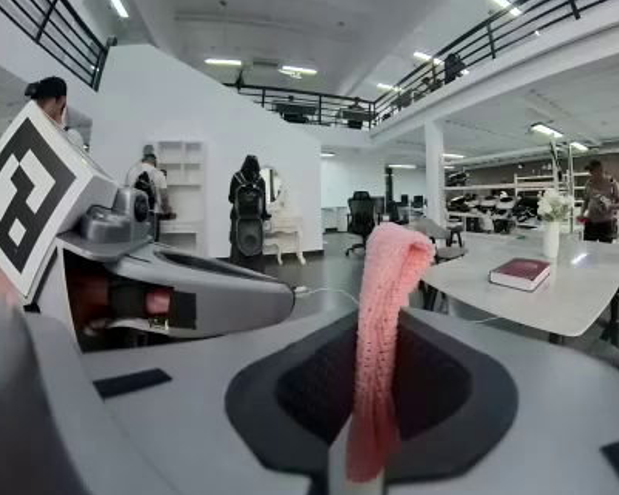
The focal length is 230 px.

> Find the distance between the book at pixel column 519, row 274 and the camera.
The distance between the lens and the book at pixel column 519, row 274 is 0.58m.
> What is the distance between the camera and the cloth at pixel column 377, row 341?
The range from the camera to the cloth at pixel column 377, row 341 is 0.09m.
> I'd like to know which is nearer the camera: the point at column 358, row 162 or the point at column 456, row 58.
Weighing the point at column 358, row 162 against the point at column 456, row 58 for camera distance, the nearer is the point at column 456, row 58.
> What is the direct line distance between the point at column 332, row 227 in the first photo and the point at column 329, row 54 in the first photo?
From the point at column 332, row 227 in the first photo to the point at column 329, row 54 in the first photo it is 4.72m.
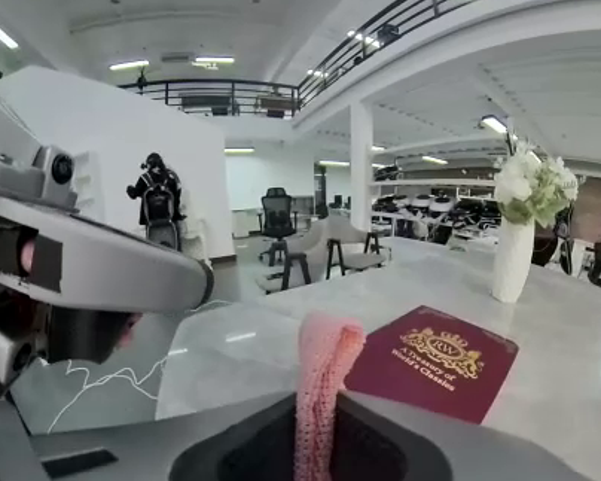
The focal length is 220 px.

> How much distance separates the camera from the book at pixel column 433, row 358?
Looking through the camera, the book at pixel column 433, row 358 is about 0.20m away.
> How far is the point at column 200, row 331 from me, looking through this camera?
The photo places the point at column 200, row 331 at a depth of 0.35m.
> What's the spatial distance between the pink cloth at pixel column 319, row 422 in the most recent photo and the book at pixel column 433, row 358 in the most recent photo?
As the crow flies, the pink cloth at pixel column 319, row 422 in the most recent photo to the book at pixel column 433, row 358 in the most recent photo is 0.19m.
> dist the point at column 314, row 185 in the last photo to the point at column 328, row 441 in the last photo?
The 3D distance between the point at column 314, row 185 in the last photo and the point at column 328, row 441 in the last photo comes to 5.89m.
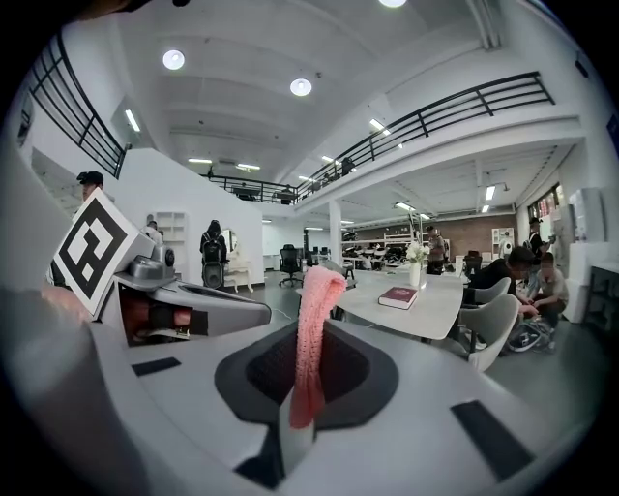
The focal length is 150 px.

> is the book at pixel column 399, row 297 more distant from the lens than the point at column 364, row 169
No
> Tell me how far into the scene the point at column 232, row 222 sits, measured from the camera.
In this image, the depth of the point at column 232, row 222 is roughly 3.51m.
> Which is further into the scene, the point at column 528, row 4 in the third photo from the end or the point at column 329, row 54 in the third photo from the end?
Comparing the point at column 528, row 4 in the third photo from the end with the point at column 329, row 54 in the third photo from the end, the object at greater depth is the point at column 329, row 54 in the third photo from the end.
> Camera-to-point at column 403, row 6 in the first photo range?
The point at column 403, row 6 in the first photo sits 2.83m from the camera.
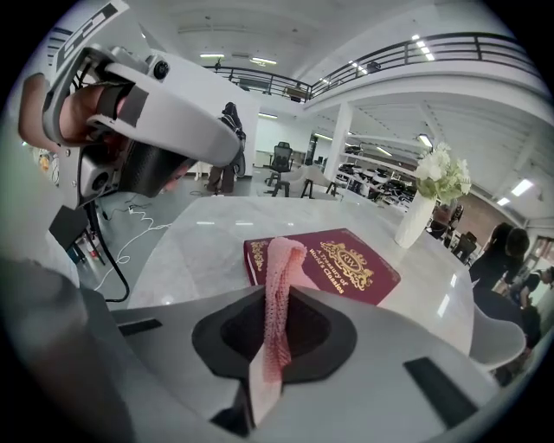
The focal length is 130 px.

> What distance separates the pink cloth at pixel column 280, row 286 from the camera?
The pink cloth at pixel column 280, row 286 is at a depth of 0.09m.
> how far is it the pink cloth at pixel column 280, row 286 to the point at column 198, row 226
Straight-line distance, the pink cloth at pixel column 280, row 286 to the point at column 198, row 226: 0.25m.
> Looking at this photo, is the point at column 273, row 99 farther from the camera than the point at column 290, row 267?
Yes
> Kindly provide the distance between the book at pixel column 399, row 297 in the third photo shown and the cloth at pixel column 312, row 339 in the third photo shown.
Measured in 3D, the distance from the book at pixel column 399, row 297 in the third photo shown to the cloth at pixel column 312, row 339 in the third photo shown is 0.78m.
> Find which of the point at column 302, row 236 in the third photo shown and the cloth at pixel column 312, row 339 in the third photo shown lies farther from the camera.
Comparing how far the point at column 302, row 236 in the third photo shown and the cloth at pixel column 312, row 339 in the third photo shown are from the camera, the farther is the point at column 302, row 236 in the third photo shown.
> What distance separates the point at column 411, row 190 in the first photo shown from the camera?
The camera is separated from the point at column 411, row 190 in the first photo shown by 5.78m.
